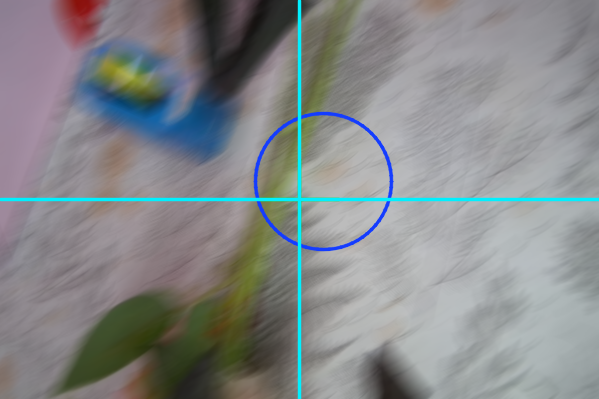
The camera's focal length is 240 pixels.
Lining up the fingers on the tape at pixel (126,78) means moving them 12 centimeters left and 9 centimeters up.
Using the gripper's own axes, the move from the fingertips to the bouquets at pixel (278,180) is 1 centimeter left, 3 centimeters up and 10 centimeters forward.
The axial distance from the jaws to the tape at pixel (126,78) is 14 centimeters.
